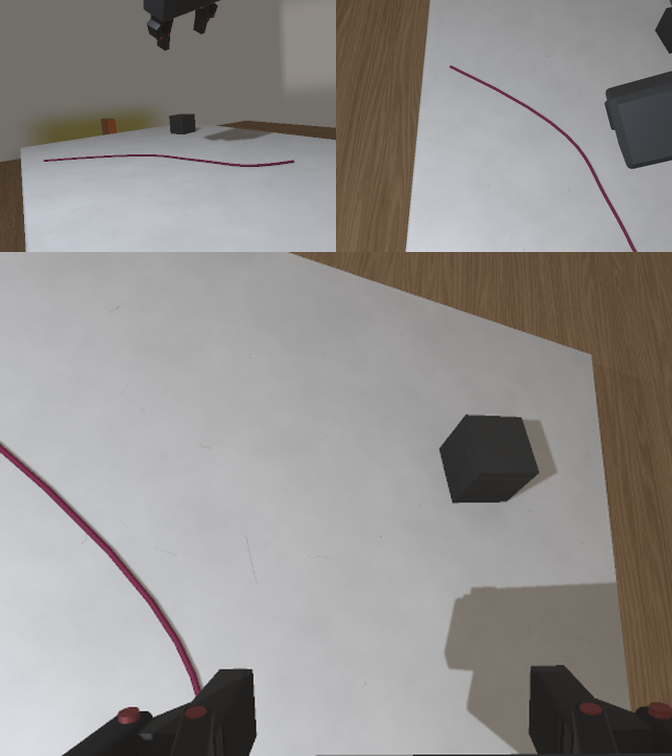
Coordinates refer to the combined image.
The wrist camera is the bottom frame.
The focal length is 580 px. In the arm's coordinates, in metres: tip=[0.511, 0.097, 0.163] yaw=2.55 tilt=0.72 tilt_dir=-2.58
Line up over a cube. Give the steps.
Cube: pixel (488, 460)
Spot straight below the gripper: (272, 754)
Offset right in the picture ≈ 0.128 m
Offset up in the picture ≈ 0.191 m
Picture right, in the arm's axes = (cos(yaw), sin(yaw)) = (cos(2.55), sin(2.55)) = (-0.830, 0.558)
Picture up, in the arm's axes = (-sin(yaw), cos(yaw)) = (-0.558, -0.830)
Move = offset right × picture right + offset up × picture up = 0.128 × (-0.830, 0.558) + 0.191 × (-0.558, -0.830) = (-0.213, -0.087) m
Target = tip + move = (0.511, 0.097) + (-0.213, -0.087) = (0.298, 0.010) m
Distance to move = √((-0.213)² + (-0.087)²) = 0.230 m
Lined up before moving (within 0.02 m)? 0.230 ≥ 0.02, so no
